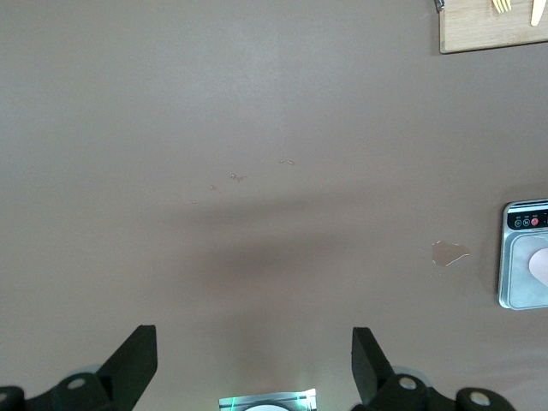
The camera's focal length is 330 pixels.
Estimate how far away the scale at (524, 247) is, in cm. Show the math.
Real size: about 19.8 cm
Edge pixels: (523, 201), (523, 309)
Apparent size = 309 - 201 = 108 px
Distance from the camera = focal length * real size / apparent size = 330 * 19.8 / 108 = 60.5 cm
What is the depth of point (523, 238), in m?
0.563
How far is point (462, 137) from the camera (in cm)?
54.8
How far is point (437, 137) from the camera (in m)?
0.547
